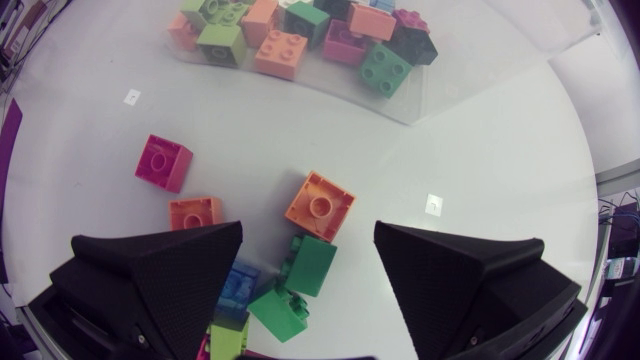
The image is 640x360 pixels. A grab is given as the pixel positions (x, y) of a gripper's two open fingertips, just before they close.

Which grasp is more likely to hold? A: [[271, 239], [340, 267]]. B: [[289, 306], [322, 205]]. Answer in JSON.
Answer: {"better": "A", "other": "blocked"}

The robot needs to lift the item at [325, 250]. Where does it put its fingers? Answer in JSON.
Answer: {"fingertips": [[249, 249], [360, 263]]}

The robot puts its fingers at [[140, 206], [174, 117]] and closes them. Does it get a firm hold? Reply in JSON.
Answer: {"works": true}

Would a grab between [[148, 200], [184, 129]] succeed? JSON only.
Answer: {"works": true}

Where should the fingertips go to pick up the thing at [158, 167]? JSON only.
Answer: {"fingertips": [[137, 158], [209, 170]]}

